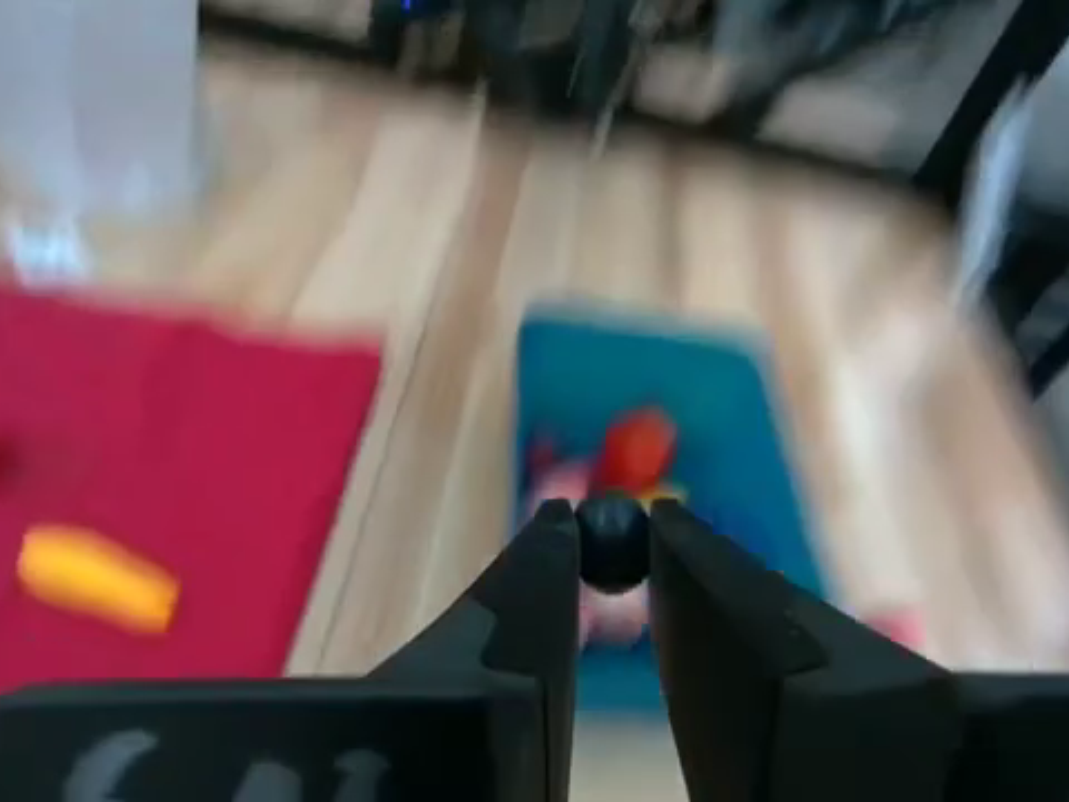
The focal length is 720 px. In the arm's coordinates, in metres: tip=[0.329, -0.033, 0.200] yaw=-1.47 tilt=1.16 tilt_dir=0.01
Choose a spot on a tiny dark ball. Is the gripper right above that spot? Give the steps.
Tiny dark ball: at (611, 515)
Spot straight below the gripper: (608, 533)
Error right in the picture ≈ -0.001 m
Error up in the picture ≈ -0.001 m
Picture right, in the arm's axes = (cos(yaw), sin(yaw)) = (cos(-1.47), sin(-1.47)) = (0.101, -0.995)
Picture up, in the arm's axes = (-sin(yaw), cos(yaw)) = (0.995, 0.101)
Move = error right × picture right + error up × picture up = -0.001 × (0.101, -0.995) + (-0.001) × (0.995, 0.101) = (-0.001, 0.001) m
New position = tip + move = (0.329, -0.033) + (-0.001, 0.001) = (0.328, -0.032) m
Distance to move = √((-0.001)² + 0.001²) = 0.001 m
Lined up (within 0.02 m)? 0.001 < 0.02, so yes
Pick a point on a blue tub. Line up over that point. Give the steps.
Blue tub: at (606, 364)
Spot straight below the gripper: (608, 533)
Error right in the picture ≈ 0.056 m
Error up in the picture ≈ 0.227 m
Picture right, in the arm's axes = (cos(yaw), sin(yaw)) = (cos(-1.47), sin(-1.47)) = (0.101, -0.995)
Picture up, in the arm's axes = (-sin(yaw), cos(yaw)) = (0.995, 0.101)
Move = error right × picture right + error up × picture up = 0.056 × (0.101, -0.995) + 0.227 × (0.995, 0.101) = (0.232, -0.033) m
New position = tip + move = (0.329, -0.033) + (0.232, -0.033) = (0.561, -0.066) m
Distance to move = √(0.232² + (-0.033)²) = 0.234 m
Lined up before moving (within 0.02 m)? 0.234 ≥ 0.02, so no
